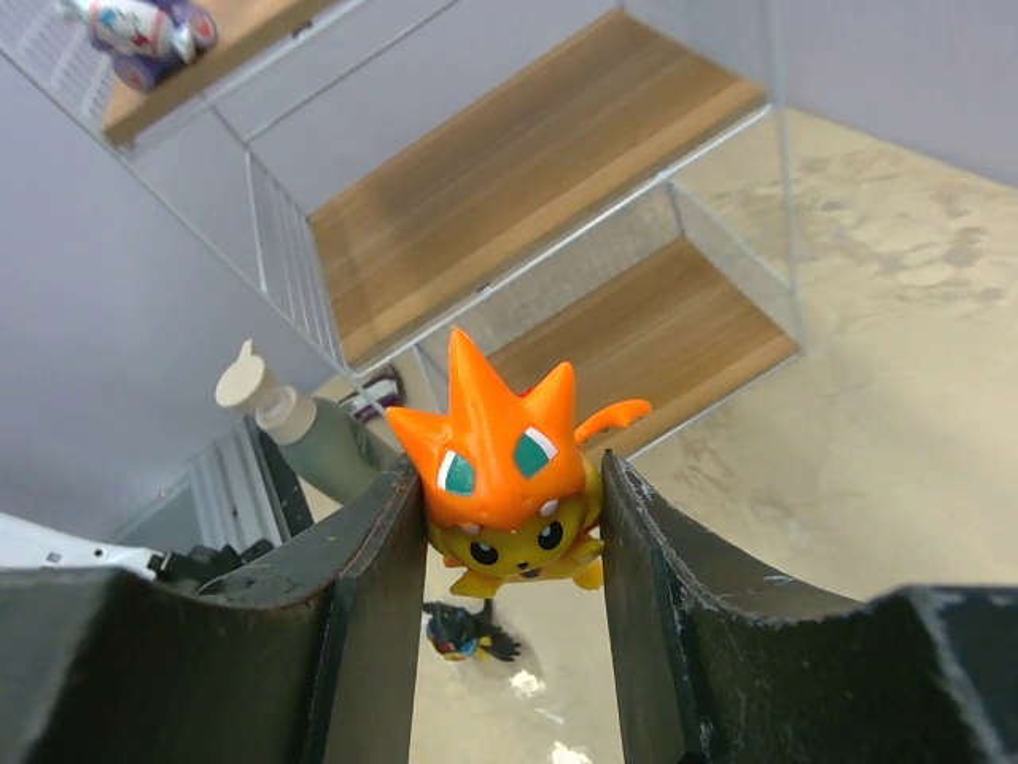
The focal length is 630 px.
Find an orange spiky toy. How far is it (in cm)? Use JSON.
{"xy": [511, 481], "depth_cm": 11.8}
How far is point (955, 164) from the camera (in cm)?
58.0
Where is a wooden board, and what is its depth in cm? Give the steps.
Location: (598, 115)
Edges: (329, 291), (691, 54)
Apparent size = sqrt((691 - 329)^2 + (291 - 54)^2) = 433 px
Actual size ≈ 28.4 cm
Distance from the camera = focal length * actual size / apparent size = 630 * 28.4 / 433 = 41.3 cm
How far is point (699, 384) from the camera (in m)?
0.547
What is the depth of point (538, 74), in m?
0.468
